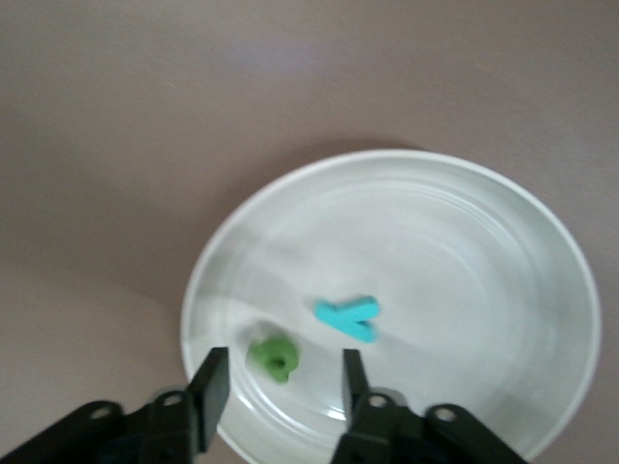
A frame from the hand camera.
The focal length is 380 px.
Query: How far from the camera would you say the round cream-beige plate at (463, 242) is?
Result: The depth is 18.1 cm.
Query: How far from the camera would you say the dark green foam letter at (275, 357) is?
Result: The depth is 20.3 cm.
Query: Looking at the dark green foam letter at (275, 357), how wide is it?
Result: I'd put it at 2.5 cm.
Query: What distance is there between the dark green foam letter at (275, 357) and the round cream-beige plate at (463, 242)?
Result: Roughly 11.5 cm in a straight line.
